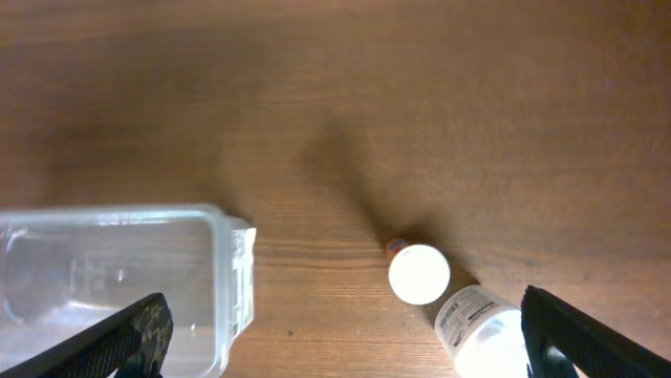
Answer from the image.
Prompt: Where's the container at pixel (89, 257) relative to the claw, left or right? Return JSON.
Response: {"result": "left"}

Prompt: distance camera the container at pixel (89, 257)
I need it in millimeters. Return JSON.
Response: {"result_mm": 372}

